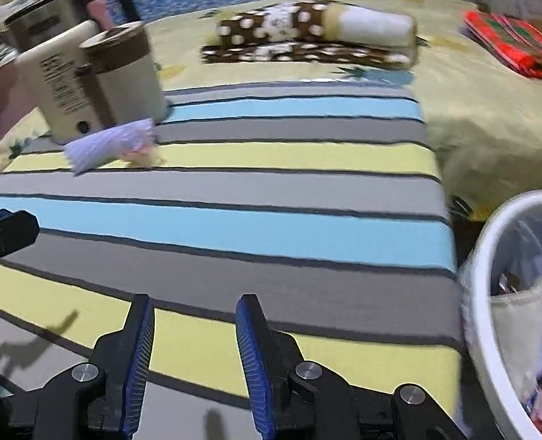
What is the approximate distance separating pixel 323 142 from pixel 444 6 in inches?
46.72

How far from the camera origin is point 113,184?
34.3 cm

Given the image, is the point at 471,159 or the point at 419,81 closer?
the point at 471,159

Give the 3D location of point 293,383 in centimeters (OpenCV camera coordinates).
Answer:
(0.7, 3.9, 7.7)

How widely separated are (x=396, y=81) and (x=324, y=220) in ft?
1.54

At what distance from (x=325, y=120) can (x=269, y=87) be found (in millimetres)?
125

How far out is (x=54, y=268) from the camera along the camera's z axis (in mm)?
262

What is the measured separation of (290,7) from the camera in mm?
697

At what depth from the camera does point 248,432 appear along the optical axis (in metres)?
0.16

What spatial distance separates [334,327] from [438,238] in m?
0.11

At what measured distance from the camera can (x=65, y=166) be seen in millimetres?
394

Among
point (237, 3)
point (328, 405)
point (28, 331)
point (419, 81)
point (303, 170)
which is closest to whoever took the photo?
point (328, 405)

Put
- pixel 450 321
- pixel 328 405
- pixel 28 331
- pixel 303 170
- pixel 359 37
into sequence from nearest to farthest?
pixel 328 405
pixel 450 321
pixel 28 331
pixel 303 170
pixel 359 37

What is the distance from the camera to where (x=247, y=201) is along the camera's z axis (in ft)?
0.97

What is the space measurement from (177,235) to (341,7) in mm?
652

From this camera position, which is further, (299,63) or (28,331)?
(299,63)

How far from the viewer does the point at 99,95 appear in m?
0.35

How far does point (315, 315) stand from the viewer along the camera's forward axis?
210 mm

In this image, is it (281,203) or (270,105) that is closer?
(281,203)

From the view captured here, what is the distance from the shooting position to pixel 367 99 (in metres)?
0.40

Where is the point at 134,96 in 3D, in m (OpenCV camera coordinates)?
(-0.164, -0.155, 0.388)

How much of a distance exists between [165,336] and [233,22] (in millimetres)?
755

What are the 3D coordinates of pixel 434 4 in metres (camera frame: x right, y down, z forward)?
(0.679, -0.792, 1.041)
